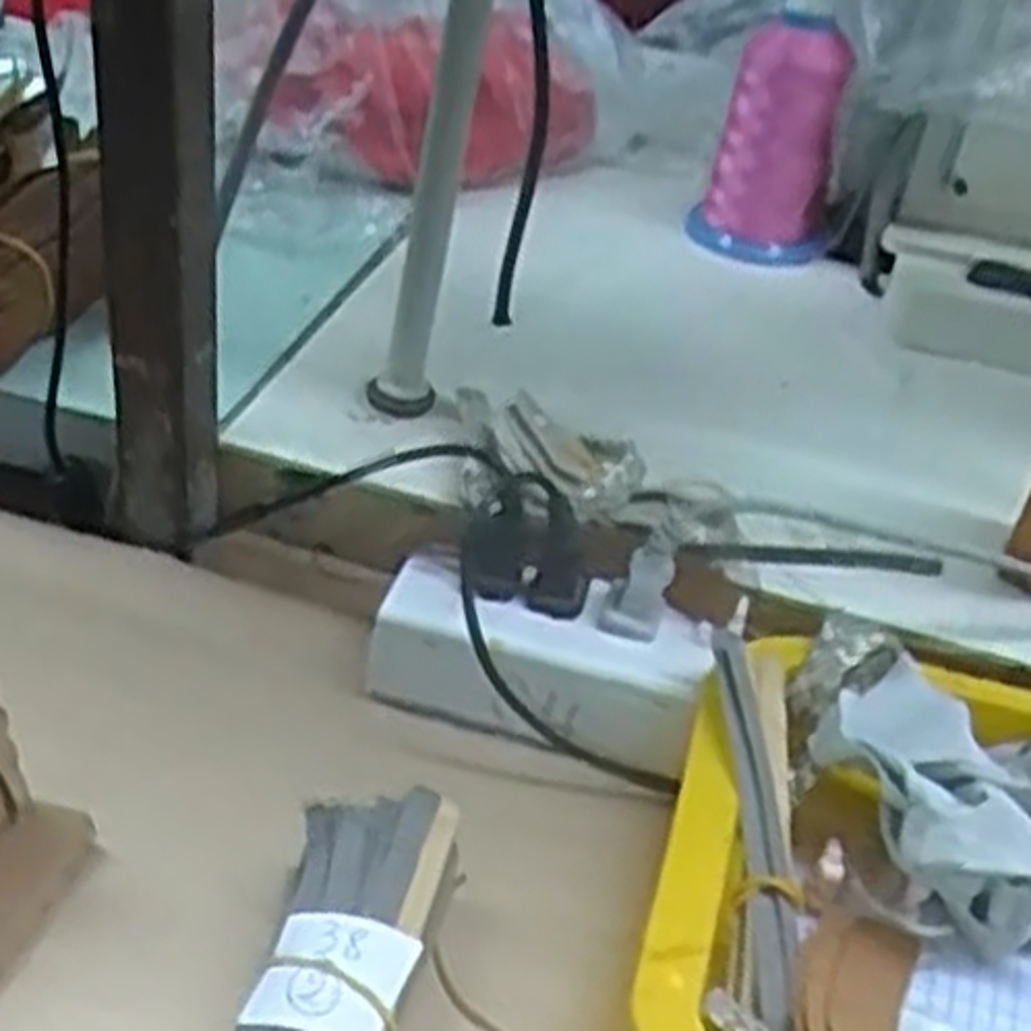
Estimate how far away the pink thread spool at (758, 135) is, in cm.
71.0
